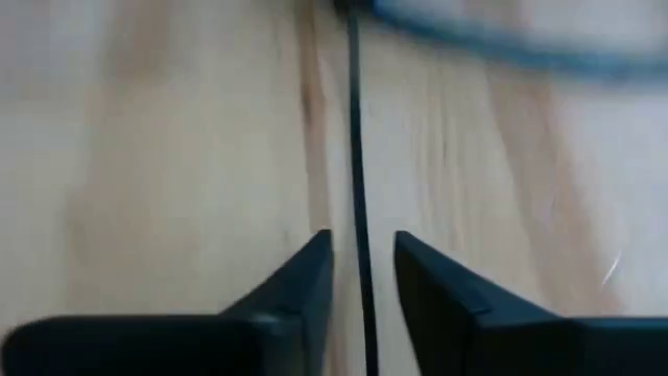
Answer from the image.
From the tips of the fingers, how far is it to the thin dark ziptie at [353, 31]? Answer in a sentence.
I estimate 11.1 cm.

